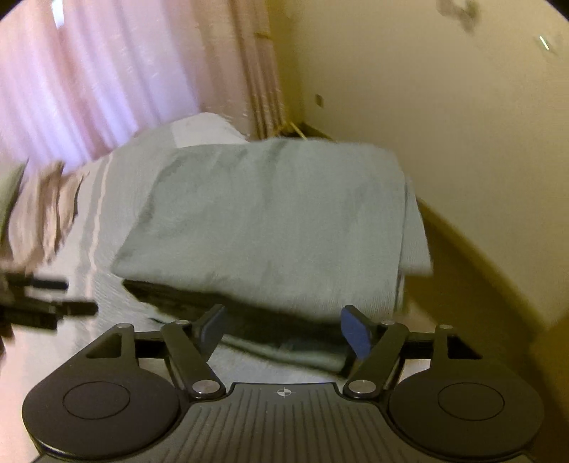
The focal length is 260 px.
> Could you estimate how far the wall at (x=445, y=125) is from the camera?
91.1 cm.
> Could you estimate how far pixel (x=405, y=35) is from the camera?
79.9 cm.
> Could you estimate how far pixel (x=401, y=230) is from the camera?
20.4 cm.
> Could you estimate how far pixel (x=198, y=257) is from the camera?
24.9 cm.
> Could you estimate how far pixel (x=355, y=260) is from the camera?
20.3 cm.
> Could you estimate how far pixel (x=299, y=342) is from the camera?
27.8 cm.
